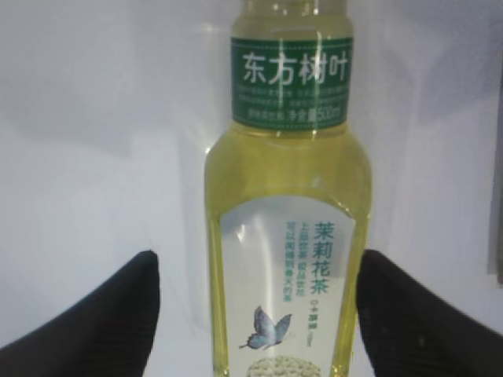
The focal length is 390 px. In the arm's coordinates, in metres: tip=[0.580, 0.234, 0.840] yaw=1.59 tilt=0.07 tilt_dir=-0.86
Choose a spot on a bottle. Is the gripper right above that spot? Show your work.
Bottle: pixel (287, 236)
Going straight down, the gripper lands at: (260, 260)
Gap right in the picture ≈ 0.008 m
Gap up in the picture ≈ 0.010 m
Picture right, in the arm's axes = (cos(yaw), sin(yaw)) = (cos(1.59), sin(1.59)) = (-0.019, 1.000)
Picture up, in the arm's axes = (-sin(yaw), cos(yaw)) = (-1.000, -0.019)
Move = gap right × picture right + gap up × picture up = 0.008 × (-0.019, 1.000) + 0.010 × (-1.000, -0.019) = (-0.010, 0.008) m
Target = tip + move = (0.580, 0.234) + (-0.010, 0.008) = (0.570, 0.242) m
Length of the move = √((-0.010)² + 0.008²) = 0.013 m
Lined up (within 0.02 m)? 0.013 < 0.02, so yes
